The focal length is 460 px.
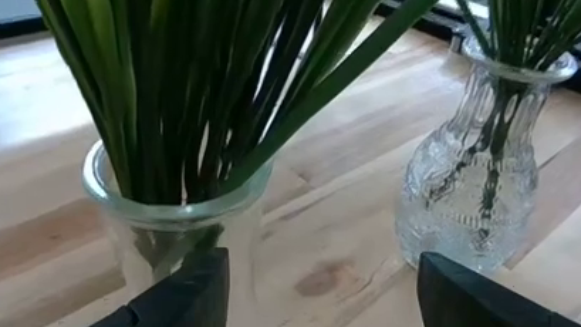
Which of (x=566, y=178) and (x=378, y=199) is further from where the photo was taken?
(x=566, y=178)

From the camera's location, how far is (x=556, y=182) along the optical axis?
0.37m

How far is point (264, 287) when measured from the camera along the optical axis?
262 mm

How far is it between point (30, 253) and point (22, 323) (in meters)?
0.05

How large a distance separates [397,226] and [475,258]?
51 millimetres

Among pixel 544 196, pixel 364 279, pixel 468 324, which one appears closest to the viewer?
pixel 468 324

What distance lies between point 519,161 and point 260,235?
157 mm

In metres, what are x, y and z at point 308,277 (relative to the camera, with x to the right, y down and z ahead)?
(0.011, 0.068, 0.270)

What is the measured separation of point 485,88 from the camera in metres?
0.22

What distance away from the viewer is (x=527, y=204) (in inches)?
9.65

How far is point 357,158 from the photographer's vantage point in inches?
14.81

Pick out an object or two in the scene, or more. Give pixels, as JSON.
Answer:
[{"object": "cut-glass vase", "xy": [478, 178]}, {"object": "plain vase", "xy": [179, 225]}]

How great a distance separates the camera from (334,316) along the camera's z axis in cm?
24.9

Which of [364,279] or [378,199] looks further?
[378,199]

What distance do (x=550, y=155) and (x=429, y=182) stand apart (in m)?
0.21

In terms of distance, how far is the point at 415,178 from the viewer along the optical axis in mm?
262

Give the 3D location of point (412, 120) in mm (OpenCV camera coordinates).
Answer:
(114, -40, 434)

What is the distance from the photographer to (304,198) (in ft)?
1.08
